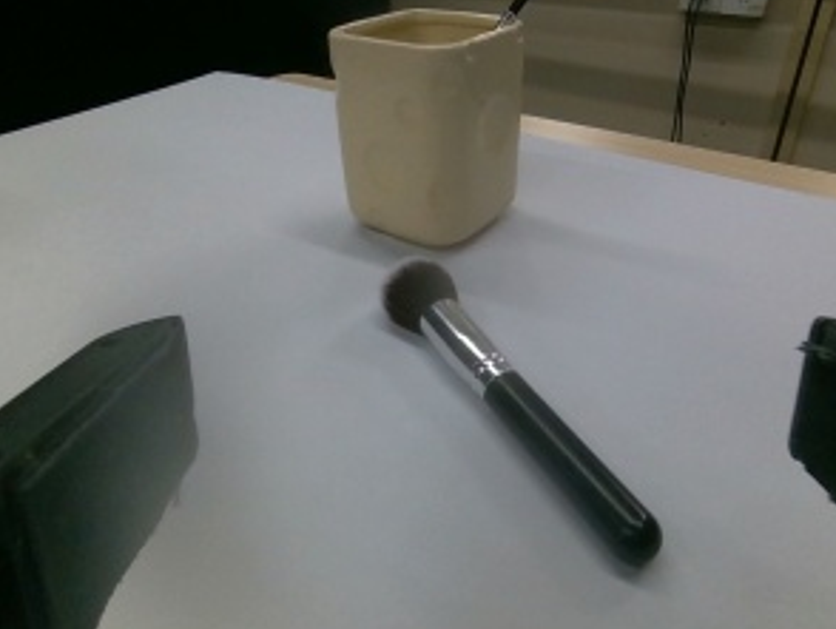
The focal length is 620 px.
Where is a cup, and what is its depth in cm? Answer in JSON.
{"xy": [427, 61], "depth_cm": 28.1}
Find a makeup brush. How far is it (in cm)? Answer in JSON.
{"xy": [422, 308], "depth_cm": 27.2}
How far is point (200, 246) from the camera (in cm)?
35.6
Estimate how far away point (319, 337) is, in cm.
28.2
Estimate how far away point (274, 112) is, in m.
0.556
